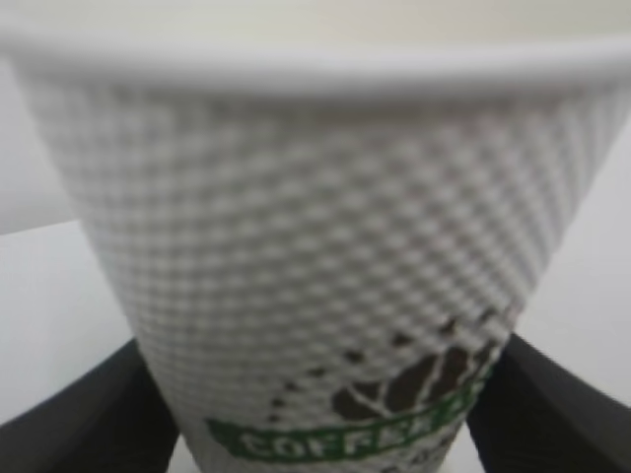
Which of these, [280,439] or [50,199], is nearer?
[280,439]

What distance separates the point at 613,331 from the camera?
0.177 meters

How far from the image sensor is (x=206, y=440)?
80 millimetres

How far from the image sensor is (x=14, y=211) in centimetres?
24.0

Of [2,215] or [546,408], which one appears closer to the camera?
[546,408]

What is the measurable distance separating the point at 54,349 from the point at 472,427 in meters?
0.136

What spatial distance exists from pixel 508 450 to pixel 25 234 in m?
0.215

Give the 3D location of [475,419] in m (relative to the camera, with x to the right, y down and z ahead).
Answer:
(0.035, 0.044, 0.108)

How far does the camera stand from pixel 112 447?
7.9cm

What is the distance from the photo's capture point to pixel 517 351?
0.096 metres

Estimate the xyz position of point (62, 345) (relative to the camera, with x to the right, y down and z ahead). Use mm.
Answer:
(-87, 43, 167)

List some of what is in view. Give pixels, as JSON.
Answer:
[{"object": "cup", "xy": [315, 247]}]

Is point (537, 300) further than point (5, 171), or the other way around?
point (5, 171)

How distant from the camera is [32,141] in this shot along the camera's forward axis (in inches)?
9.53

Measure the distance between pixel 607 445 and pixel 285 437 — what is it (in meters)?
0.044

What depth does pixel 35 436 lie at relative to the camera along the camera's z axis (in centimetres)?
6.9

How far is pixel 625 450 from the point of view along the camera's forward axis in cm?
6.4

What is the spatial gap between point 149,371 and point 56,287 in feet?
0.401
